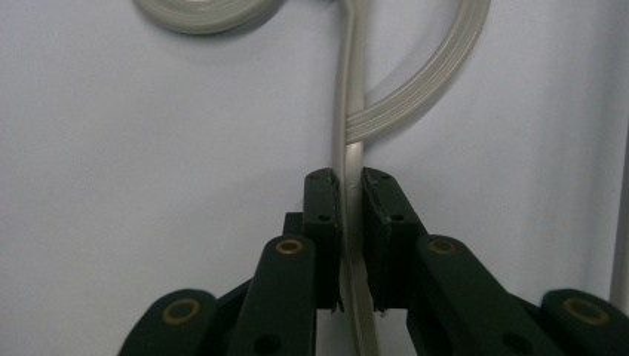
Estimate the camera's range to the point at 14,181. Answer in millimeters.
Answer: 111 mm.
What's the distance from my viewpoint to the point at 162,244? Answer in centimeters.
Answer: 10.8 cm.
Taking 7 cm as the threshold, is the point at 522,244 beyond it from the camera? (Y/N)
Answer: Y.
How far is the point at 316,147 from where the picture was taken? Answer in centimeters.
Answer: 11.2 cm.
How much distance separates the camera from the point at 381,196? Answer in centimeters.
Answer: 8.1 cm.
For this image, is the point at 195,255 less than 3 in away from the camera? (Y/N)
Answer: N.
